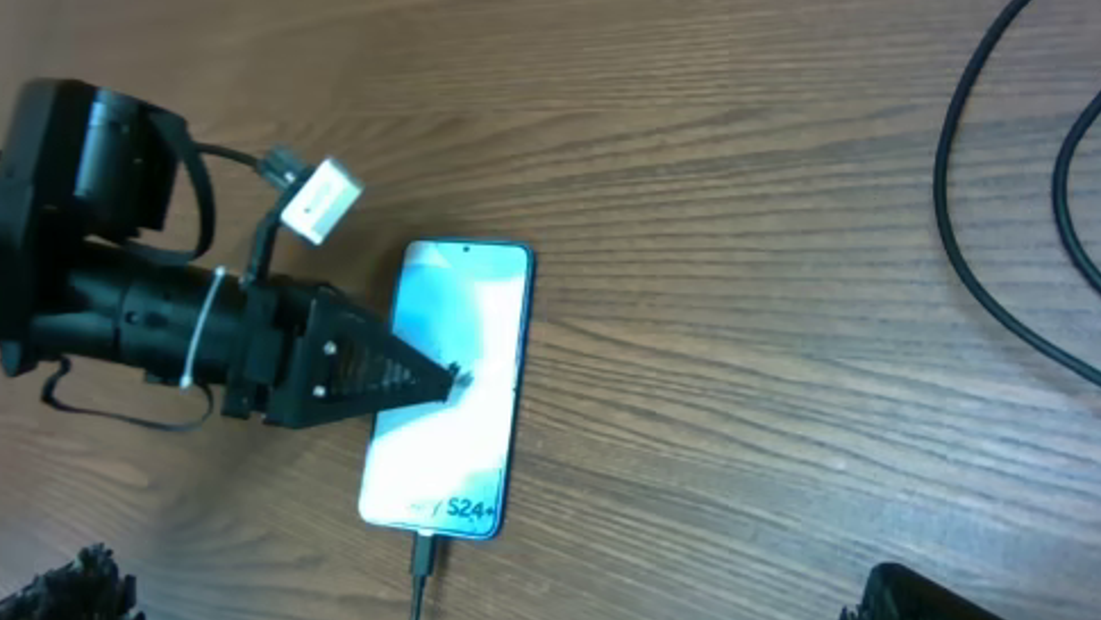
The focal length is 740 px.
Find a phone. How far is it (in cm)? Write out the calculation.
Pixel: (436, 459)
Opposite edges: (428, 533), (467, 238)
Size in pixels = √((467 − 428)² + (533 − 238)²) = 298 px
Actual size ≈ 16.4 cm
Depth = focal length × actual size / size in pixels = 740 × 16.4 / 298 = 40.7 cm
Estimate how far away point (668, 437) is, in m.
0.343
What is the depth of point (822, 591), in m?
0.294
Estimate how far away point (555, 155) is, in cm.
42.2
